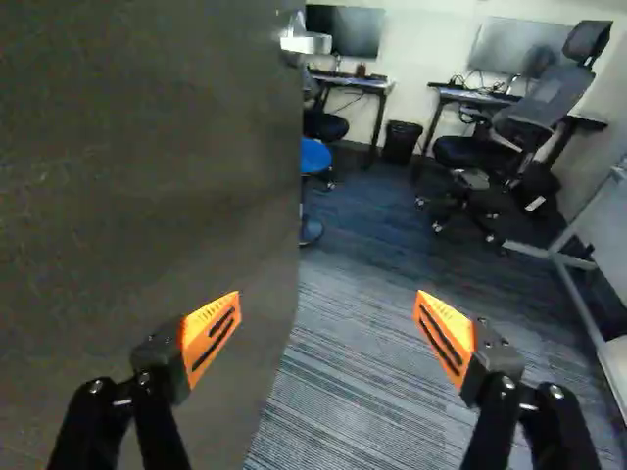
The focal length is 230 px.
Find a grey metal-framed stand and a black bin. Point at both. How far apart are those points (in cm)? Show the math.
Grey metal-framed stand: at (572, 288), depth ~ 124.1 cm
Black bin: at (401, 142), depth ~ 248.3 cm
Gap in the image plane ~ 143.5 cm
Depth gap = 248.3 - 124.1 = 124.2 cm
Total distance = sqrt(gap in the image plane**2 + depth gap**2) = sqrt(143.5**2 + 124.2**2) = 189.8 cm
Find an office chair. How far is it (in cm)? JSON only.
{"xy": [509, 136], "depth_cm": 144.7}
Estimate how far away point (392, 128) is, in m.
2.436
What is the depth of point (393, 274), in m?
1.357
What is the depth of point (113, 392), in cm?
10.1
